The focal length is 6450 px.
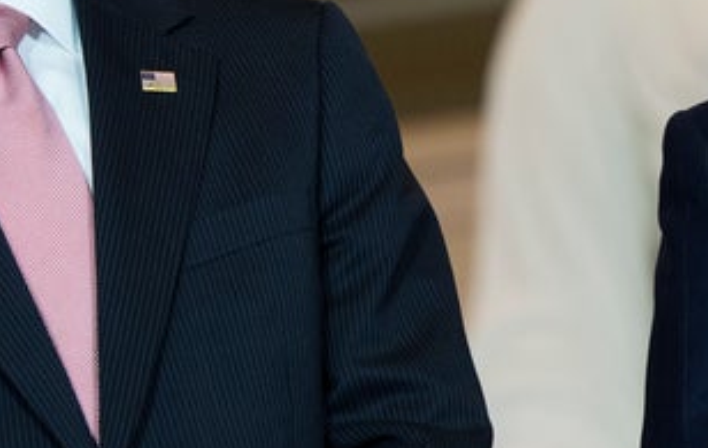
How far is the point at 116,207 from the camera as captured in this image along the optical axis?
5.39 m

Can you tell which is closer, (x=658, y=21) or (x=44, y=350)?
(x=44, y=350)

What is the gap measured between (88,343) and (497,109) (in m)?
5.02

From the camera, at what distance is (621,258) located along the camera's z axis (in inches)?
393

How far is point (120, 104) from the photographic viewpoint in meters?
5.49

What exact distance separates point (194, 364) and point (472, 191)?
498 centimetres

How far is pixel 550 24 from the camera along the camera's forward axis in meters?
10.3

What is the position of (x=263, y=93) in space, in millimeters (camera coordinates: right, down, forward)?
(-79, -114, 5594)

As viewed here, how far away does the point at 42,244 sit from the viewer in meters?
5.40

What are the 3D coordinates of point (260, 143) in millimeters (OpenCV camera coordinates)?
(-80, -69, 5516)

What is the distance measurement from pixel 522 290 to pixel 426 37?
0.69 meters

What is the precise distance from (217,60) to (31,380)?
500 millimetres

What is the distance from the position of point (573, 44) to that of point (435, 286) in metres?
4.67

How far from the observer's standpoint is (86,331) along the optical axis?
534 centimetres

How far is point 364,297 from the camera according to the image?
5.45 metres

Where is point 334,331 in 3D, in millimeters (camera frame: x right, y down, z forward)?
(-16, 91, 5452)

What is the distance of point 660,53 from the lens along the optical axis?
9907 millimetres

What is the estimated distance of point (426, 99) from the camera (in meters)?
10.5

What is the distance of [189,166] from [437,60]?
511cm

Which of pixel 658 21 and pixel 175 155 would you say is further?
pixel 658 21

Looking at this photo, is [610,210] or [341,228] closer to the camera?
[341,228]
